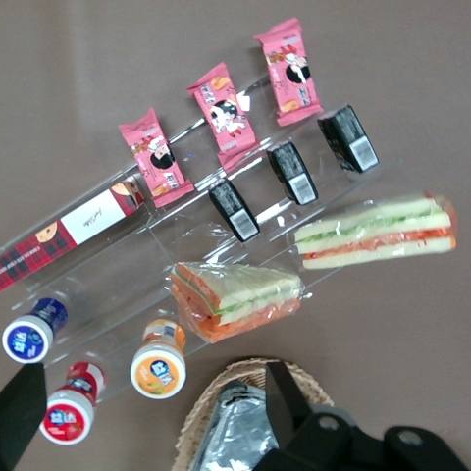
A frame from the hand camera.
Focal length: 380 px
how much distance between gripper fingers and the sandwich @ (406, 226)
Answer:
Approximately 27.9 cm.
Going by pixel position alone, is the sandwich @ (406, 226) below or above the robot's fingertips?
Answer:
Above.
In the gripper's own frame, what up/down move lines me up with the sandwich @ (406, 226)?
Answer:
3.9 cm up.
